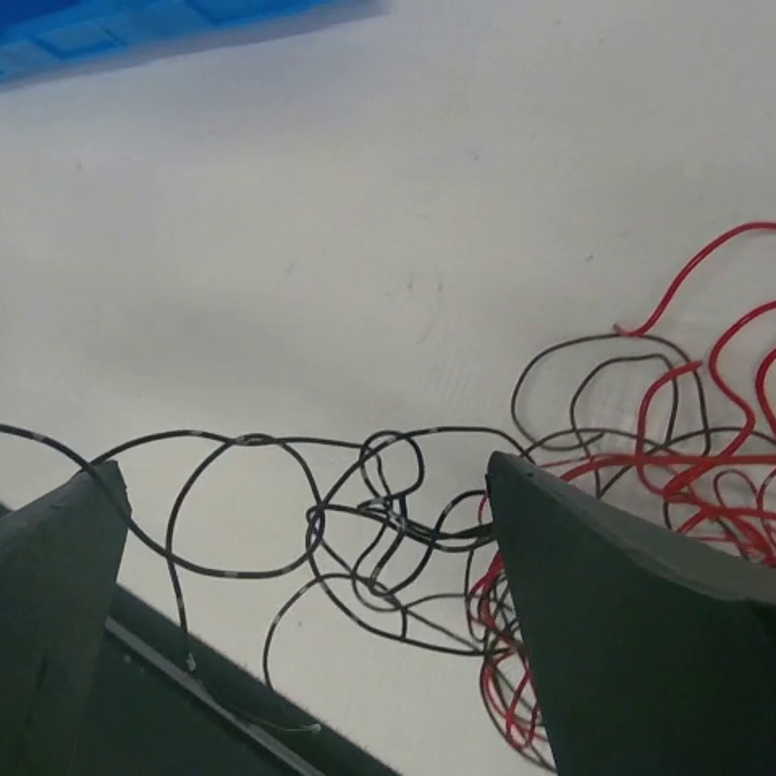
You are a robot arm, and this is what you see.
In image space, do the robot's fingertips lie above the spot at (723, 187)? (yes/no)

No.

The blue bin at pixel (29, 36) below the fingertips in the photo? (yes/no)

No.

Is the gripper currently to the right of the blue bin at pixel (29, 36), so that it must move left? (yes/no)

Yes.

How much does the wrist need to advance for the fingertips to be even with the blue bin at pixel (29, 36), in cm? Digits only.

39.3

